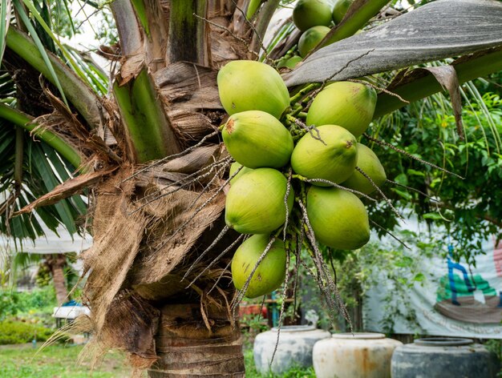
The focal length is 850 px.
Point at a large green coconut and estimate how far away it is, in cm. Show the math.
Location: (257, 139)
Edge pixels: (224, 126), (290, 154)
Size in pixels = √((290 - 224)² + (154 - 126)²) = 72 px
Physical size ≈ 20.1 cm
Depth = focal length · physical size / size in pixels = 850 · 20.1 / 72 = 237.3 cm
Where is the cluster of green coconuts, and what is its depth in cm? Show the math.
Location: (297, 154)
Edge pixels: (277, 71), (277, 287)
Size in pixels = 287 - 71 = 216 px
Physical size ≈ 60.8 cm
Depth = focal length · physical size / size in pixels = 850 · 60.8 / 216 = 239.3 cm
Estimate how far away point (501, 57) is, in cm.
255.0
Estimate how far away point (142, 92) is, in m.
2.879
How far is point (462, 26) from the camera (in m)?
2.426
